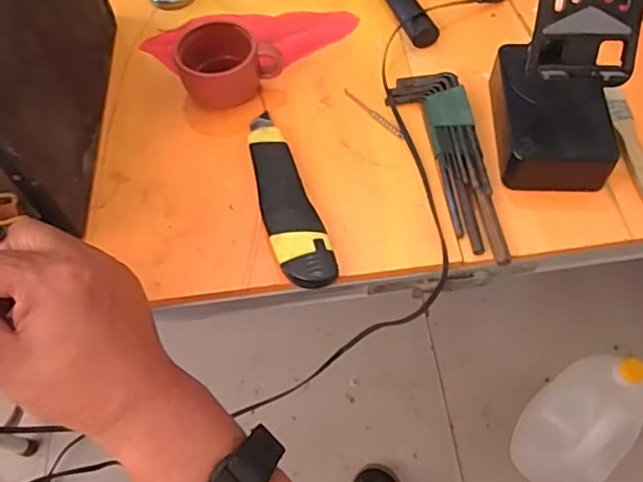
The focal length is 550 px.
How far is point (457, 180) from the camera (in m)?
0.41
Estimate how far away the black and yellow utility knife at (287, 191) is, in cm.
41.1
